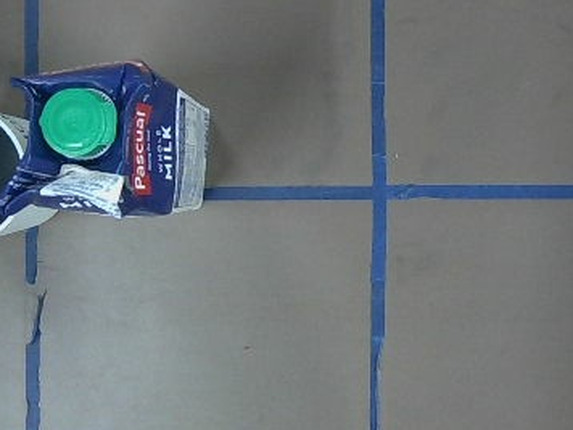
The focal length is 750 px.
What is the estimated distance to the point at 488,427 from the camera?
535 mm

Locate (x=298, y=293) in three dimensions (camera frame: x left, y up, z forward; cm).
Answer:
(-0.9, -5.6, 53.3)

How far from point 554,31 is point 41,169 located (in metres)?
0.363

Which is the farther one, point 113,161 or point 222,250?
point 222,250

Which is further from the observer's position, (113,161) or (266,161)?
(266,161)

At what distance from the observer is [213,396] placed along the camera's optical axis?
0.539 m

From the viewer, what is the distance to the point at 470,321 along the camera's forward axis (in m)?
0.530

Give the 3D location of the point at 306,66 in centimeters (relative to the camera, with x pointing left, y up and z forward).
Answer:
(-1.4, 10.4, 52.2)

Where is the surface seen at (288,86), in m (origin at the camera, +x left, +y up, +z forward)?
(-0.002, 0.090, 0.523)

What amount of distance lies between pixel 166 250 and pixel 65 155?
0.201 m

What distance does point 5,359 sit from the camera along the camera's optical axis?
0.542 metres

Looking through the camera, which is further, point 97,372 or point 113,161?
point 97,372

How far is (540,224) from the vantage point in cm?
52.5

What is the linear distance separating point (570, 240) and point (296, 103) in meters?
0.215

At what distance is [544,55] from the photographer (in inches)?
20.34

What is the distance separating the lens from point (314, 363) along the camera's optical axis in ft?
1.757

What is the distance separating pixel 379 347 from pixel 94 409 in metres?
0.208

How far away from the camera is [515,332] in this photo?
530 millimetres

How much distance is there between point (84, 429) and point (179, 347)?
0.297 ft

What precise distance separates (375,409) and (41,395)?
0.239 meters

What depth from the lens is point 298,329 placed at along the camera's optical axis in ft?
1.752
